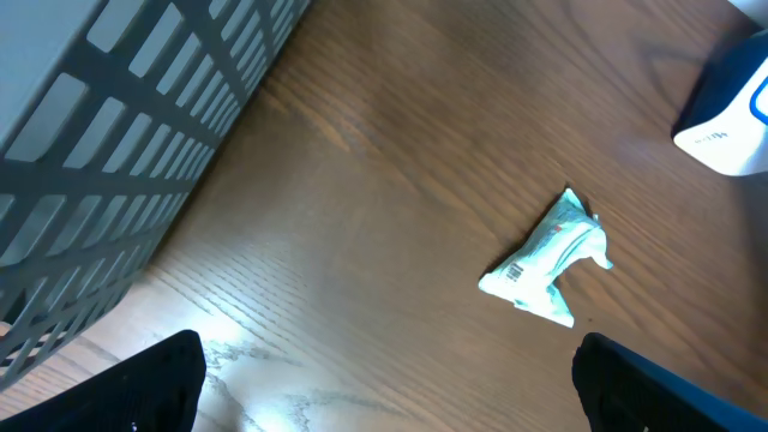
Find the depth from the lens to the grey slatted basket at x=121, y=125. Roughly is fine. approximately 0.14 meters
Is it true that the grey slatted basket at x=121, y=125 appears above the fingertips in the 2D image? yes
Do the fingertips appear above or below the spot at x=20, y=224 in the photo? below
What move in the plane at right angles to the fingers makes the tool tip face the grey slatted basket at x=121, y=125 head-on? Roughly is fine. left: 0.10 meters; up: 0.04 meters
